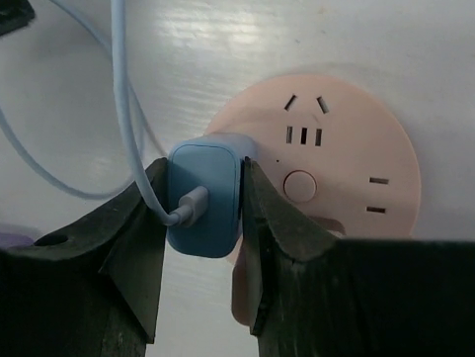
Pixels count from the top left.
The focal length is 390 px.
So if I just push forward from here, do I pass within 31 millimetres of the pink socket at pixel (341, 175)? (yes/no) No
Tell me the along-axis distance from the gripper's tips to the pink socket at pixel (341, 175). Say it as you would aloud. Sixteen millimetres
